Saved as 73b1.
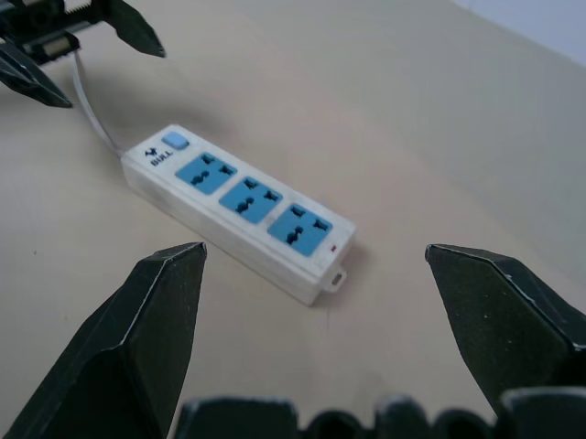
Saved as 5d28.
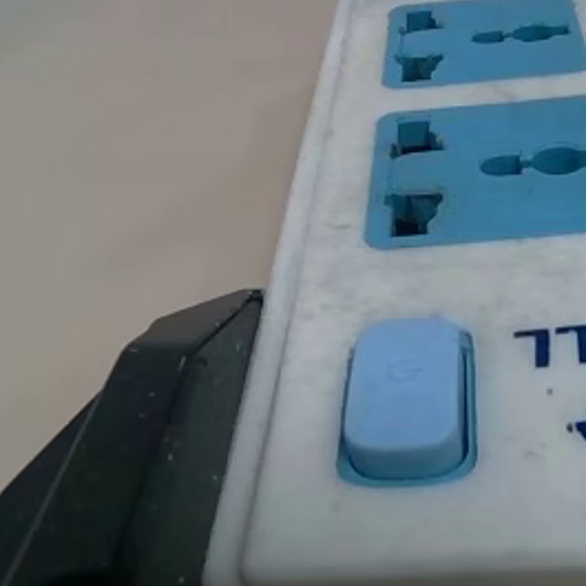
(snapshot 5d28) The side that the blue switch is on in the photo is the right.
